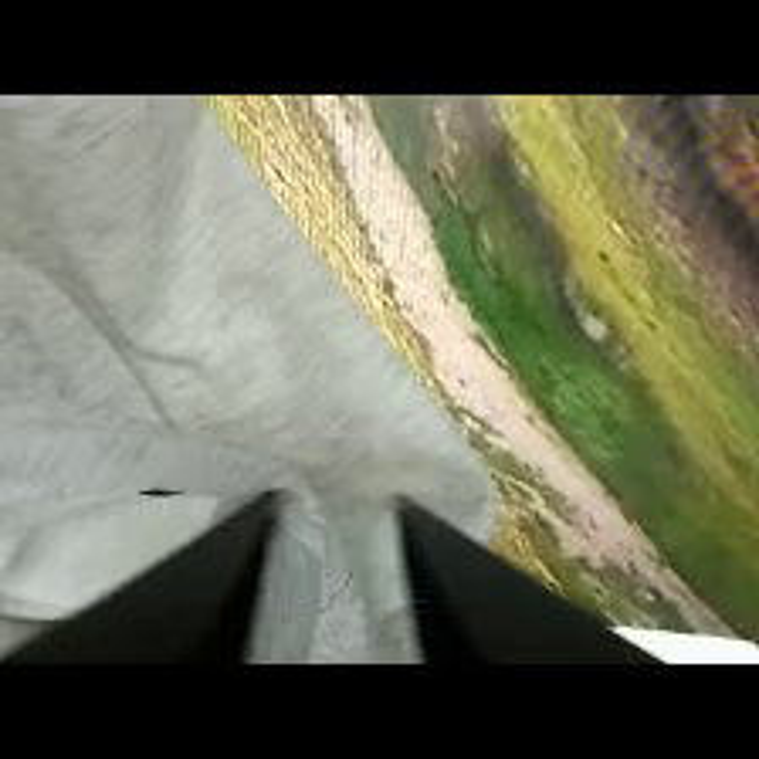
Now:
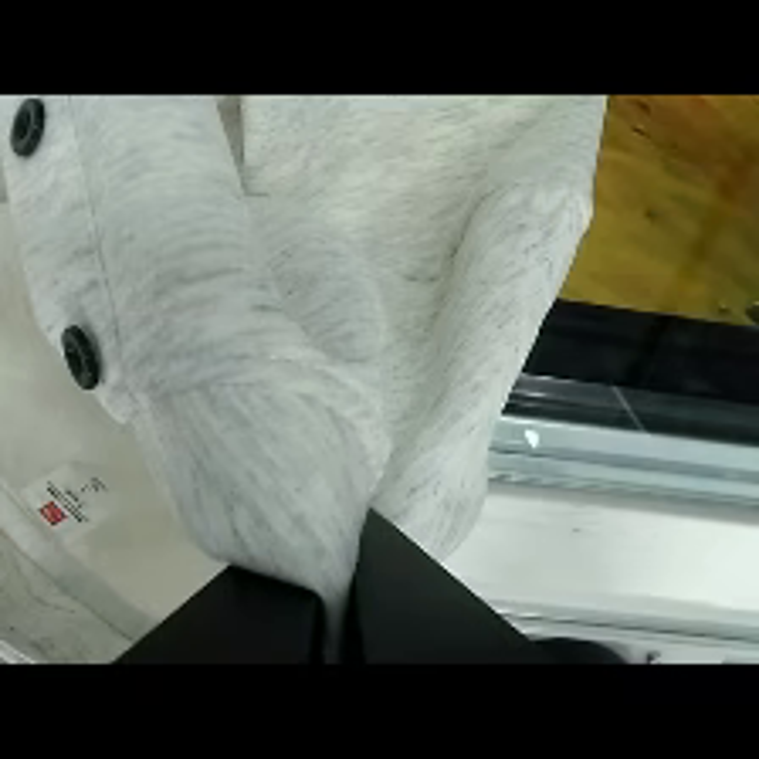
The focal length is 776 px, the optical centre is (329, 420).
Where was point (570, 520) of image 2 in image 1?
out of view
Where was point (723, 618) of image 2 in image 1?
out of view
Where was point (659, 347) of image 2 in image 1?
out of view
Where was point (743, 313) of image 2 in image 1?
out of view
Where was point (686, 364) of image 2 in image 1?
out of view
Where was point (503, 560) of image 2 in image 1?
out of view
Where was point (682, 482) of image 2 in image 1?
out of view
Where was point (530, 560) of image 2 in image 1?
out of view
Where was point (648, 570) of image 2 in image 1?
out of view
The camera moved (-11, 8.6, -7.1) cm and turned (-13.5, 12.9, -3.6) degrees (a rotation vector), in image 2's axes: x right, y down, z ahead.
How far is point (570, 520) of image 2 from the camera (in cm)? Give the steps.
Same point in image 1: out of view, so can't triangulate
Depth: about 43.6 cm
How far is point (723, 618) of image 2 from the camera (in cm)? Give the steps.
Same point in image 1: out of view, so can't triangulate
Depth: about 47.4 cm
